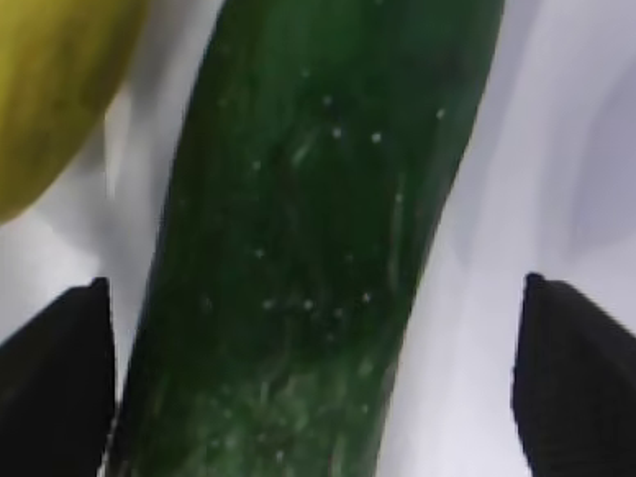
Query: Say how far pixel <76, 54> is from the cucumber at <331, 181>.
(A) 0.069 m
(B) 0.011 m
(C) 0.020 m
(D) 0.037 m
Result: D
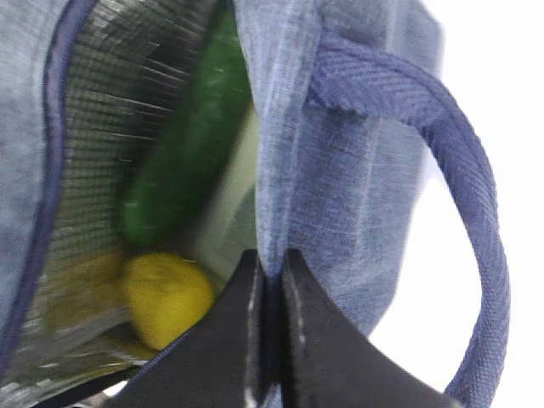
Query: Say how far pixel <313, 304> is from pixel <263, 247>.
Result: 0.023 m
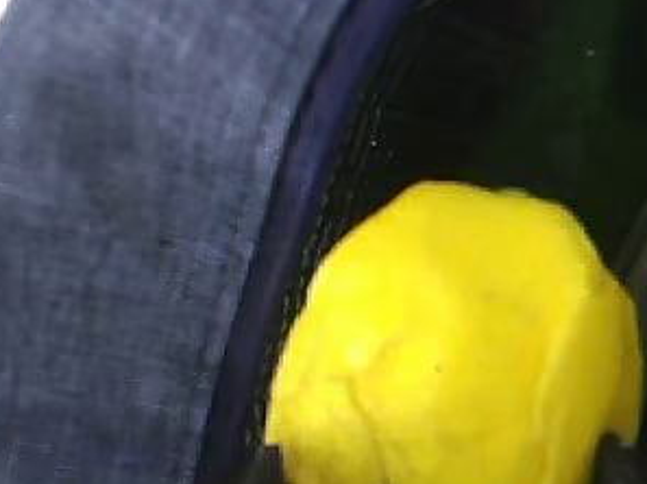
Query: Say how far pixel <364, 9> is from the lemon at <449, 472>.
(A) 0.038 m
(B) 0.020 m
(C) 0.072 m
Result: C
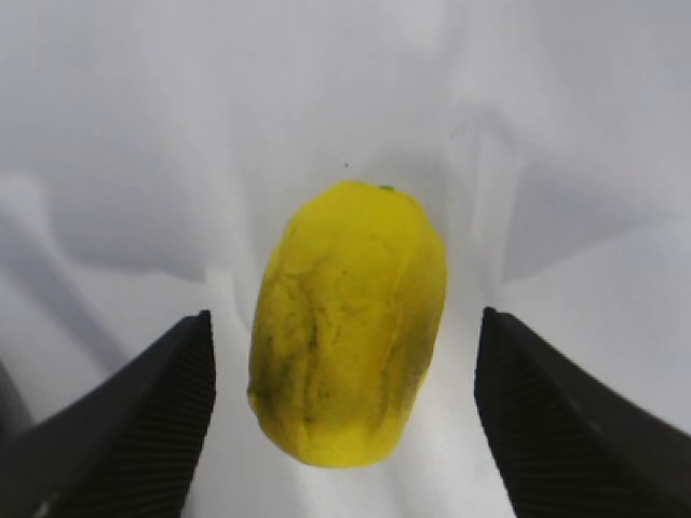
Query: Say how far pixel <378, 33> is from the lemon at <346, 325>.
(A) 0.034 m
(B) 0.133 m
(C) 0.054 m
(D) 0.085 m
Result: D
